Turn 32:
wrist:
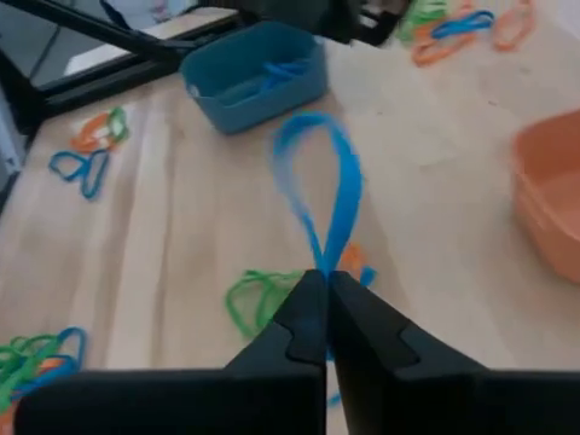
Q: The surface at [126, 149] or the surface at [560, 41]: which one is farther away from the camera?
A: The surface at [126, 149].
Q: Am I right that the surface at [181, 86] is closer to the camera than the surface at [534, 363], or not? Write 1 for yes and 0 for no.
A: 0
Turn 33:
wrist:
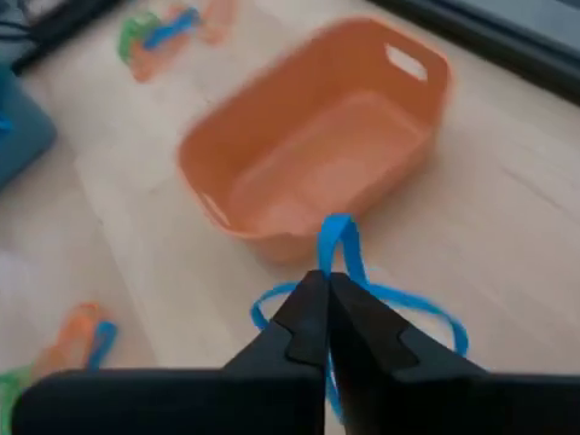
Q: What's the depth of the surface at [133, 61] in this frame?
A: Approximately 41.7 cm.
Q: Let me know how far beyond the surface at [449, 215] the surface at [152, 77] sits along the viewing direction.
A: Approximately 16.6 cm.
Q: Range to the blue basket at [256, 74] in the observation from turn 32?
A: Approximately 47.6 cm.
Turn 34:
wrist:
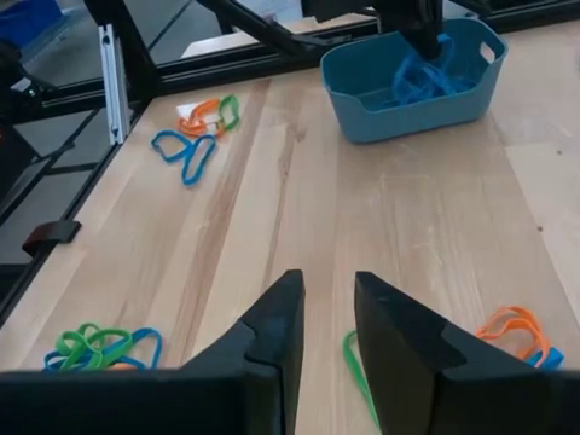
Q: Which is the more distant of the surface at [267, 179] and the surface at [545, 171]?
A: The surface at [267, 179].
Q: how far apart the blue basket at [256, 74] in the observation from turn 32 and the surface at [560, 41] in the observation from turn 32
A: Approximately 31.9 cm.
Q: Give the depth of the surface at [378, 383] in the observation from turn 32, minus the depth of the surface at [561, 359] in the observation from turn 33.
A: -11.2 cm.
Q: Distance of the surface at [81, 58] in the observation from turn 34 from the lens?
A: Approximately 296.0 cm.
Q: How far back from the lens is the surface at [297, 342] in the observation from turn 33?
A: Approximately 6.5 cm.
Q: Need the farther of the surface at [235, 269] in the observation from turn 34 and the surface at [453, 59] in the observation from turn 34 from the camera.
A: The surface at [453, 59] in the observation from turn 34.
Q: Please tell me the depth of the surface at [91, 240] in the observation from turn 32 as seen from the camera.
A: Approximately 39.5 cm.
